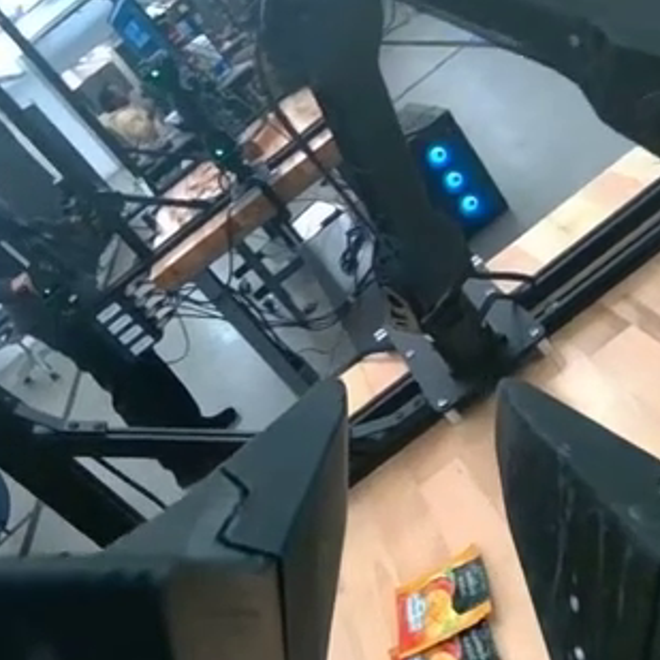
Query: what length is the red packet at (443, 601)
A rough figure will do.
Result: Roughly 76 mm
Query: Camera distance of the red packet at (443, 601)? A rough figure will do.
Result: Roughly 498 mm
